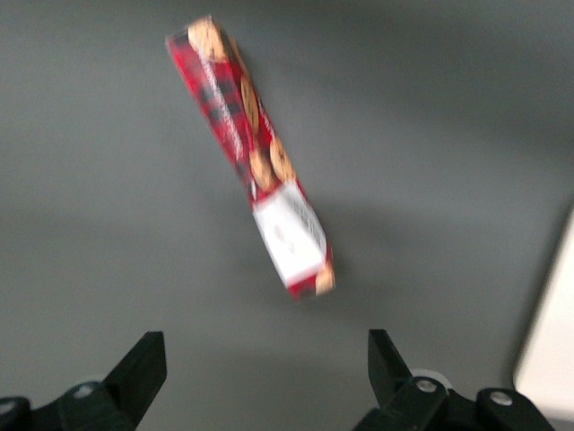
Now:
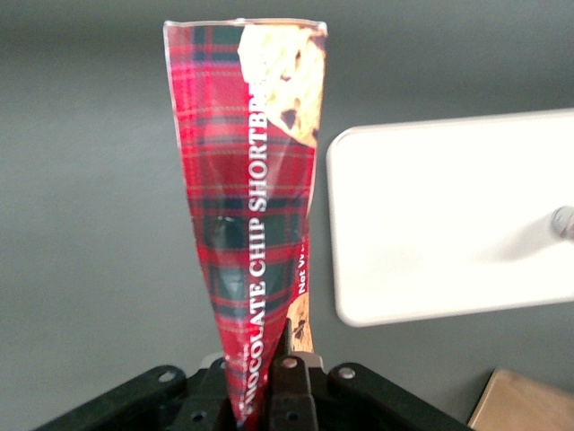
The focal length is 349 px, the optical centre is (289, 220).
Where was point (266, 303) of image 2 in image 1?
moved
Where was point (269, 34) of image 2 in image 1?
moved
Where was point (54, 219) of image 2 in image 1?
[240, 206]
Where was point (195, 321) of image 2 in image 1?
[351, 359]
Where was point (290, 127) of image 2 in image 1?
moved
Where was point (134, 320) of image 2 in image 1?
[286, 339]
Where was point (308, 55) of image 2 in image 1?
moved
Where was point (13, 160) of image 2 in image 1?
hidden
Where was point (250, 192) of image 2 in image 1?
moved
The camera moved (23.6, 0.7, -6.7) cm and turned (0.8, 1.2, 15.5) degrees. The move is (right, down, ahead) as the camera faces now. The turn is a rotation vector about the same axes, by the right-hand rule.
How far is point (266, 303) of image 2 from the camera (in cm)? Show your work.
Match in image 1: it moved, so can't triangulate
Depth by eye ≈ 8.7 cm
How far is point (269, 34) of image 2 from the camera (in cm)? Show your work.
Match in image 1: it moved, so can't triangulate
Depth by eye ≈ 7.7 cm
